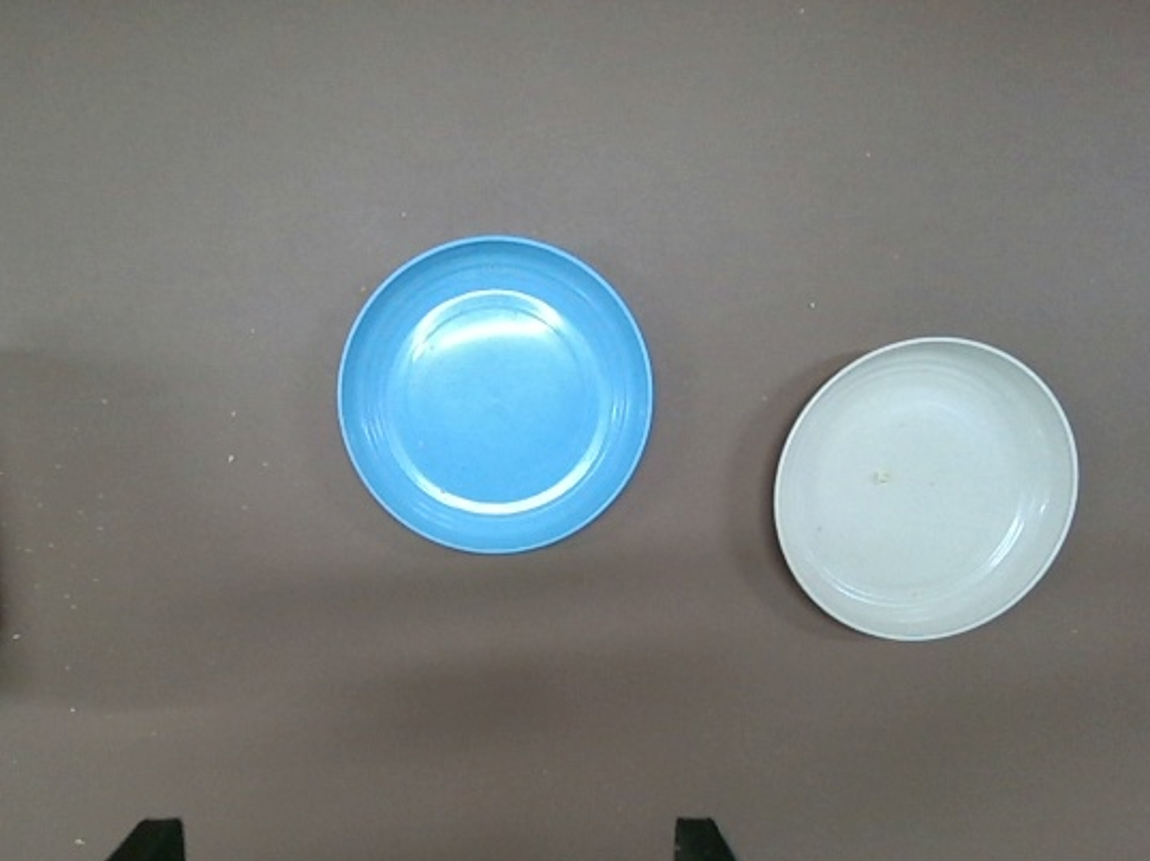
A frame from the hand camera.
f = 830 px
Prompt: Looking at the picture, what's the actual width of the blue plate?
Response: 19.9 cm.

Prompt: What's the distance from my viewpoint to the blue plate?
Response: 54.1 cm.

